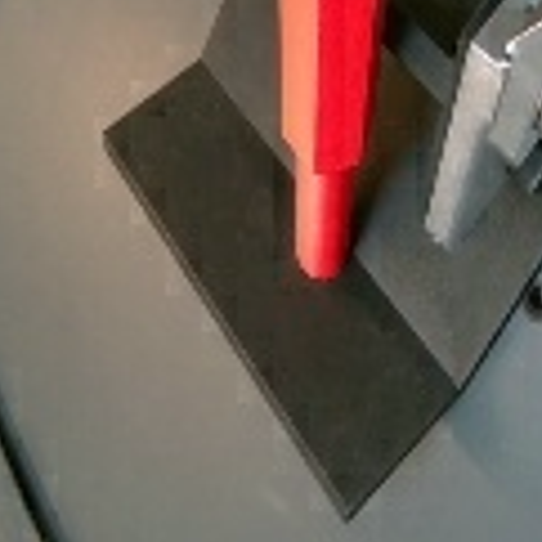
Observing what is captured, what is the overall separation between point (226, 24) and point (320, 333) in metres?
0.09

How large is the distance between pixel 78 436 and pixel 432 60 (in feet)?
0.70

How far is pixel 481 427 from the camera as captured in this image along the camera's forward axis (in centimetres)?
19.4

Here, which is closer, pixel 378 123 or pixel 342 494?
pixel 342 494

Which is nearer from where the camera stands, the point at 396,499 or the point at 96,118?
the point at 396,499

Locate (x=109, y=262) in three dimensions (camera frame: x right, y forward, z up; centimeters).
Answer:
(-6.6, 28.5, 0.3)

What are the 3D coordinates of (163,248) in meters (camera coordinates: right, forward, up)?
(-0.041, 0.266, 0.007)

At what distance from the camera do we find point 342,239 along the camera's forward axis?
192 mm

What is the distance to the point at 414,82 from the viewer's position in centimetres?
19.2

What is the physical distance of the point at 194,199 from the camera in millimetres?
215

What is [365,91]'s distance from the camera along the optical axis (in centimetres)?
14.6

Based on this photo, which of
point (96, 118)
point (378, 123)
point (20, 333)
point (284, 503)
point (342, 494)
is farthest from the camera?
point (20, 333)

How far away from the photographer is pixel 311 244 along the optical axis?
193 millimetres

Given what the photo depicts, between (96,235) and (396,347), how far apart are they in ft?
0.48

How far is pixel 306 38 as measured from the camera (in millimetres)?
135

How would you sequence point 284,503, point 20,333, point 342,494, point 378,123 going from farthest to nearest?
1. point 20,333
2. point 284,503
3. point 378,123
4. point 342,494

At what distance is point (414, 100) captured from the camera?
0.630 feet

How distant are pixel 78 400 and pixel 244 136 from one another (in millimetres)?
129

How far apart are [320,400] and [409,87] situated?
69 millimetres

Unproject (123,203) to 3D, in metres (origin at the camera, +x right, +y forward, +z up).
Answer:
(-0.059, 0.278, 0.020)

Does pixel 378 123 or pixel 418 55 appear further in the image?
pixel 378 123

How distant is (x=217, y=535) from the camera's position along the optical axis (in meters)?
0.26

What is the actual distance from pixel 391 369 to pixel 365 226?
33 millimetres
